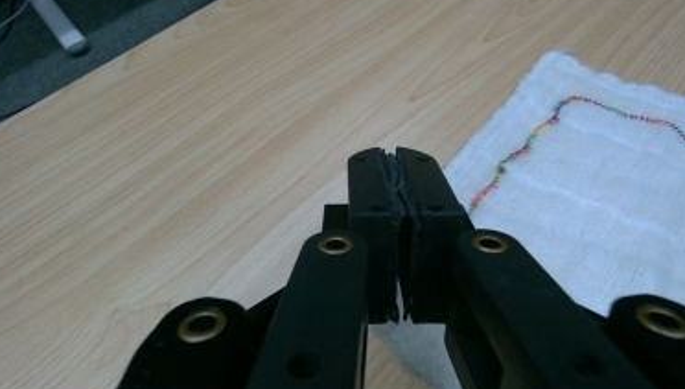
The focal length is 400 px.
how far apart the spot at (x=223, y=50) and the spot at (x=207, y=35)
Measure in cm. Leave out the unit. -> 2.3
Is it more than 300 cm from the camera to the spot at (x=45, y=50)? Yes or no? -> No.
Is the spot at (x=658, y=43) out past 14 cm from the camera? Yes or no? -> Yes.
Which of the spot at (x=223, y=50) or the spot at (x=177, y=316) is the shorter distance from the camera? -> spot at (x=177, y=316)
